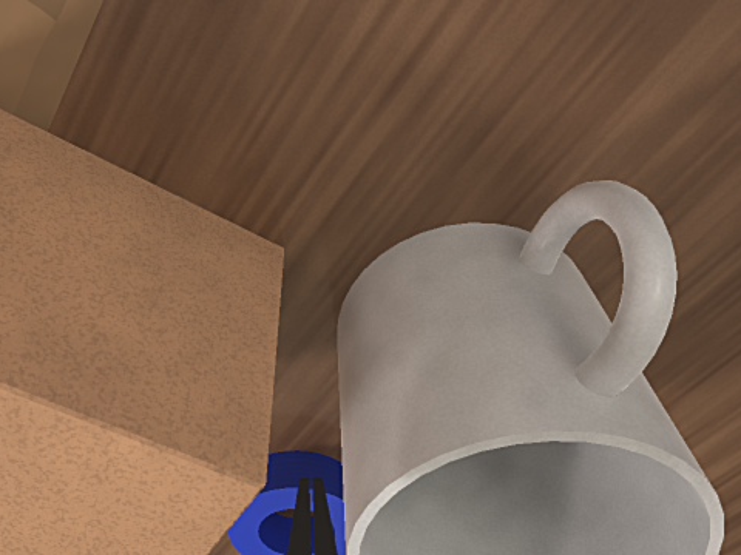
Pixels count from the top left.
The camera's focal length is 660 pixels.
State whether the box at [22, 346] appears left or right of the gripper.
left
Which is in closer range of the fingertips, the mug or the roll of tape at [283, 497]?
the mug
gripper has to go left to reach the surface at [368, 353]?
no
